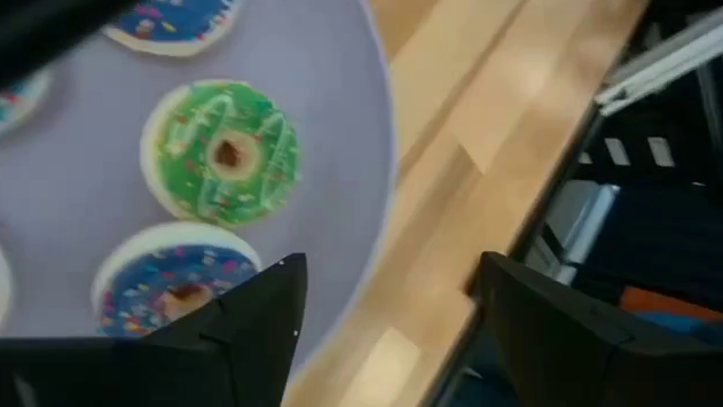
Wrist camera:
The range from the camera to the spot at pixel (707, 94) is 339mm.
Of the spot at pixel (408, 78) and the spot at pixel (235, 290), the more distant from the viewpoint is the spot at pixel (408, 78).
Along the camera's viewing axis, the spot at pixel (482, 100) is 208mm out.
The spot at pixel (478, 23) has a depth from the camera of 199mm.
The z-distance from the camera to the spot at pixel (332, 88) is 141mm.
The camera is separated from the spot at pixel (368, 210) by 147mm.
The estimated distance from the spot at pixel (332, 88) to the spot at pixel (368, 210) is 48mm.
